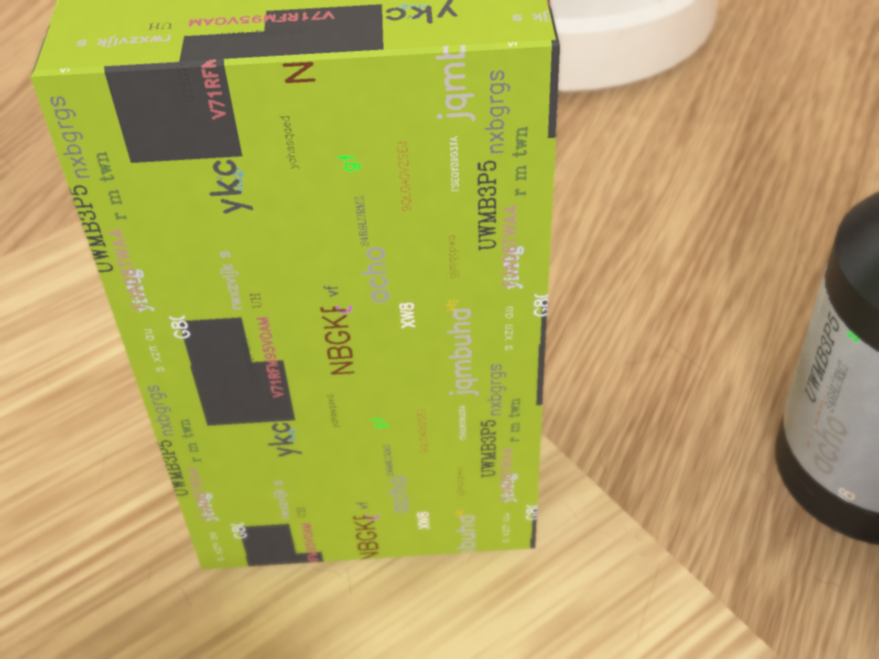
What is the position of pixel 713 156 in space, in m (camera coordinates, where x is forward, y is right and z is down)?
(0.441, 0.107, -0.068)

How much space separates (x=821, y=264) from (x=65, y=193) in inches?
11.23

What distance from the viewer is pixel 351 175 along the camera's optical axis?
0.220m

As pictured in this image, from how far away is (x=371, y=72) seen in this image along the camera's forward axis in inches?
8.00

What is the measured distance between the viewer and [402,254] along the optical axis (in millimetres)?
236

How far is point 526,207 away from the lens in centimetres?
22.8

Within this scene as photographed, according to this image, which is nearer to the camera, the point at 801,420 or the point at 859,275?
the point at 859,275

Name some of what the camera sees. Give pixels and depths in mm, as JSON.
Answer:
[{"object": "box", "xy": [322, 258], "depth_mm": 235}]

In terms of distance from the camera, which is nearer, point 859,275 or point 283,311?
point 283,311

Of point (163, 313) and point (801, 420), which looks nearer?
point (163, 313)

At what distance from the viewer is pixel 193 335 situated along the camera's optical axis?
250 millimetres

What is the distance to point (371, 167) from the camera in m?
0.219

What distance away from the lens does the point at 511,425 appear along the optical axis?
0.914 ft

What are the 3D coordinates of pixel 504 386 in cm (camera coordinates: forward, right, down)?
(26.8, 1.6, 1.4)

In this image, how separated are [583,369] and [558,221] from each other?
0.242 feet

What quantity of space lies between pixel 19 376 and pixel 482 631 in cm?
17.9

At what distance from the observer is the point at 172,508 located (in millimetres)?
334

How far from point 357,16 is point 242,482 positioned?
132 millimetres
